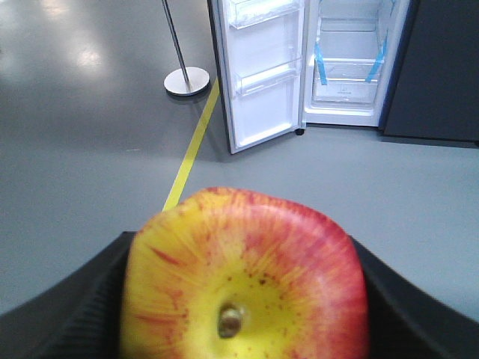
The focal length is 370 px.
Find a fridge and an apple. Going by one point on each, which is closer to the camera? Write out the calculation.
Fridge: pixel (301, 63), depth ≈ 150.2 cm
Apple: pixel (240, 273), depth ≈ 9.1 cm
Depths: 9.1 < 150.2
Closer: apple
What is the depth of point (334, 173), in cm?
162.9
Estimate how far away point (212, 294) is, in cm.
8.9
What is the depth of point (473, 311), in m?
1.178
